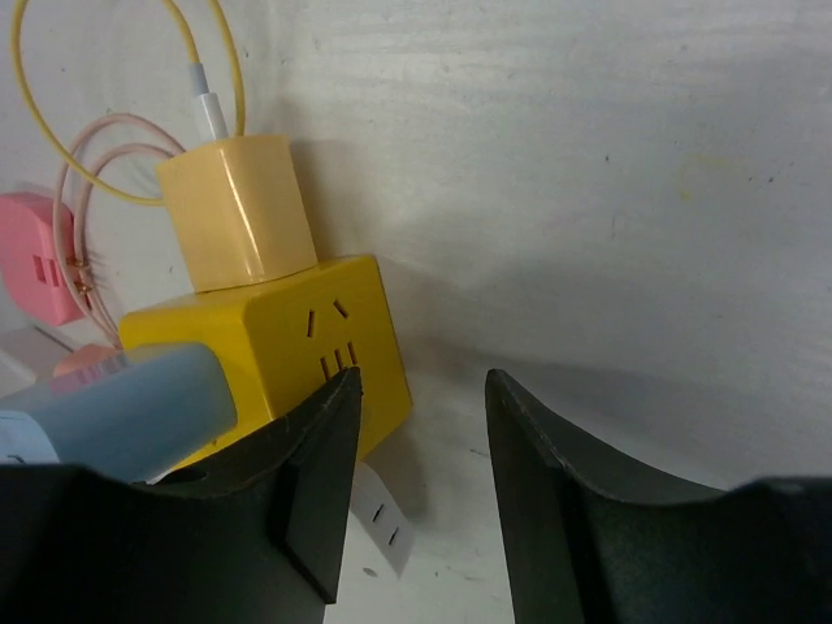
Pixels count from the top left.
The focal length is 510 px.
**right of the claw: the pink adapter? True or false?**
False

**What's the depth of the pink adapter in this frame?**
Roughly 262 mm.

